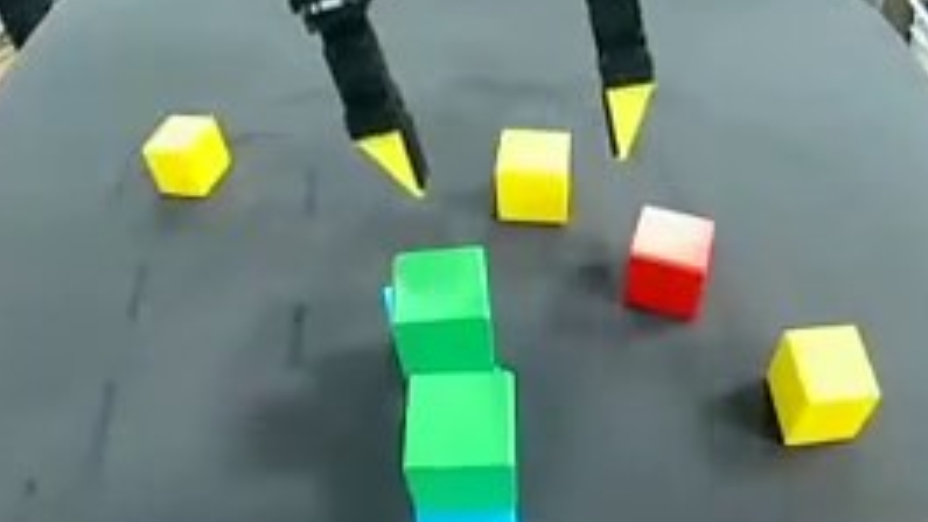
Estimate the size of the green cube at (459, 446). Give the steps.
Real size: about 3.8 cm
Edges: (456, 374), (462, 511)
Size in the image = sqrt((462 - 456)^2 + (511 - 374)^2) = 137 px
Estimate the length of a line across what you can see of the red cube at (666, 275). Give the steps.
Real size: about 4.0 cm
Edges: (659, 313), (679, 213)
Size in the image = sqrt((679 - 659)^2 + (313 - 213)^2) = 102 px
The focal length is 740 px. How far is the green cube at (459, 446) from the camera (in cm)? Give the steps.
Depth = focal length * real size / size in the image = 740 * 3.8 / 137 = 20.5 cm
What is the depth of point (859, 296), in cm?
27.4
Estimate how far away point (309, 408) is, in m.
0.28
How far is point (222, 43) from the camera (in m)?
0.47
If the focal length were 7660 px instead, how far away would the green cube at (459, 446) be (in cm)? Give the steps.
Depth = focal length * real size / size in the image = 7660 * 3.8 / 137 = 212.5 cm
